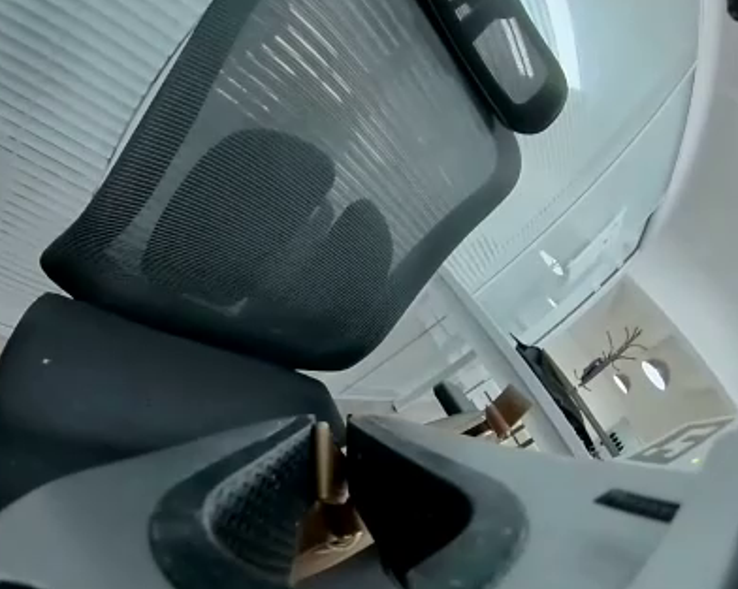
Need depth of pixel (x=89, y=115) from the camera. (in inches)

9.5 inches

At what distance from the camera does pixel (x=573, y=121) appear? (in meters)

0.664 meters

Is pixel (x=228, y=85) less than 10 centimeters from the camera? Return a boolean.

false

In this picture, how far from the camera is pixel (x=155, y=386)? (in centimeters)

25.8 centimeters

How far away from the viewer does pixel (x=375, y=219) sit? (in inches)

14.4 inches

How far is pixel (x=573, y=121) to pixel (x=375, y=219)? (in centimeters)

76.8 centimeters

